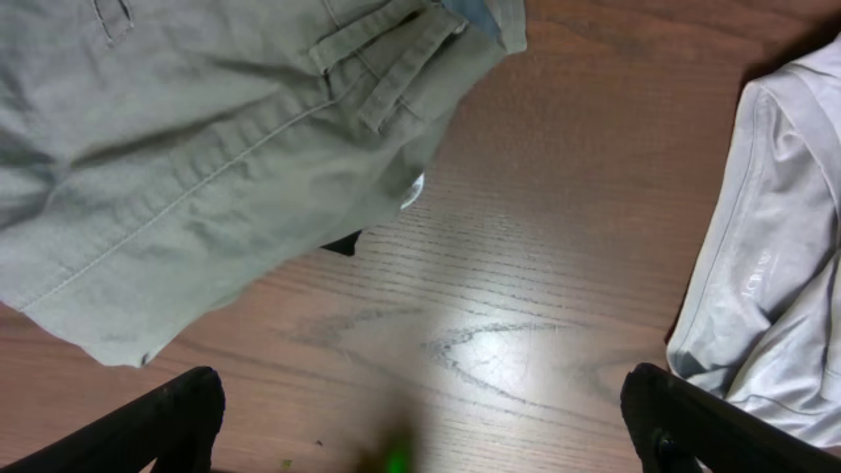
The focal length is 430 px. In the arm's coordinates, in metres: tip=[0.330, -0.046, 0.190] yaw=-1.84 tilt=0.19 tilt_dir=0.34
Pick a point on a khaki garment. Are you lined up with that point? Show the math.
Khaki garment: pixel (224, 125)
Spot straight below the gripper: (455, 197)
Error right in the picture ≈ -0.083 m
Error up in the picture ≈ 0.052 m
Picture right, in the arm's axes = (cos(yaw), sin(yaw)) = (cos(-1.84), sin(-1.84)) = (-0.266, -0.964)
Picture up, in the arm's axes = (-sin(yaw), cos(yaw)) = (0.964, -0.266)
Move = error right × picture right + error up × picture up = -0.083 × (-0.266, -0.964) + 0.052 × (0.964, -0.266) = (0.072, 0.066) m
Goal = tip + move = (0.330, -0.046) + (0.072, 0.066) = (0.402, 0.020) m
Length of the move = √(0.072² + 0.066²) = 0.098 m
Lined up (within 0.02 m)? 0.098 ≥ 0.02, so no
